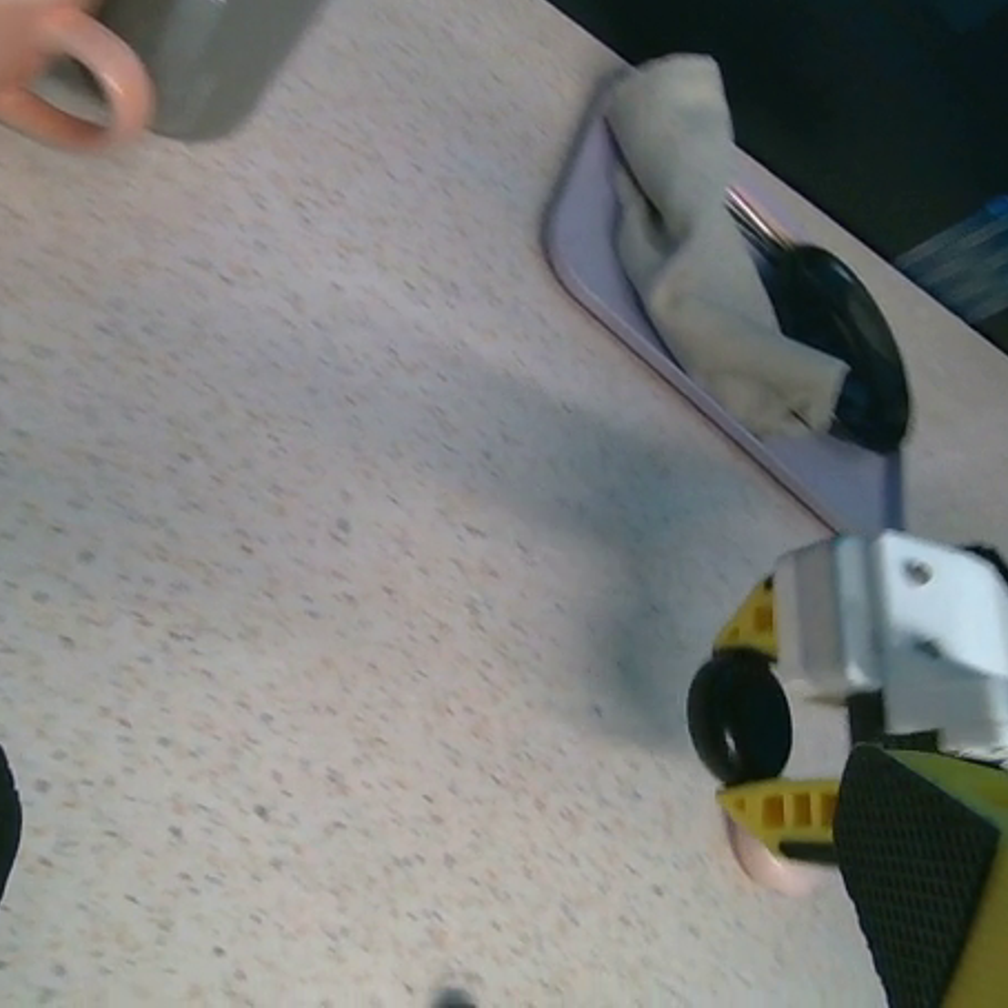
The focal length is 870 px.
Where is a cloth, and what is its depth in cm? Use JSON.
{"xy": [687, 258], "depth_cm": 46.4}
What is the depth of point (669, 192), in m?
0.481
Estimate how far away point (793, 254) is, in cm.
57.0
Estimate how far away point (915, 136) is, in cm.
62.2
